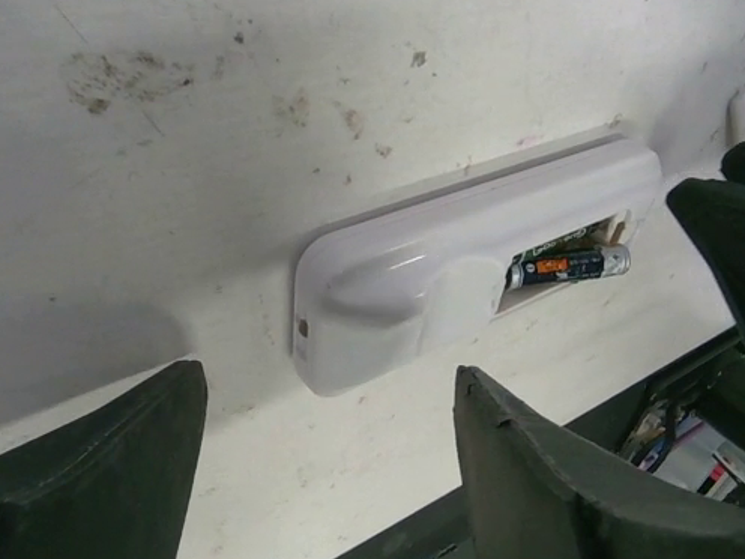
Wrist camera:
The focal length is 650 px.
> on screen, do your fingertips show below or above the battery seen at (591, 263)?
In the camera image, the fingertips are below the battery seen at (591, 263).
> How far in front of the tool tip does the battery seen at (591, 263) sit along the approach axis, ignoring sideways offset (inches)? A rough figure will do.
It's 2 in.
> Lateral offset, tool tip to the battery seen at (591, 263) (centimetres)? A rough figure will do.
Maybe 8 cm right.
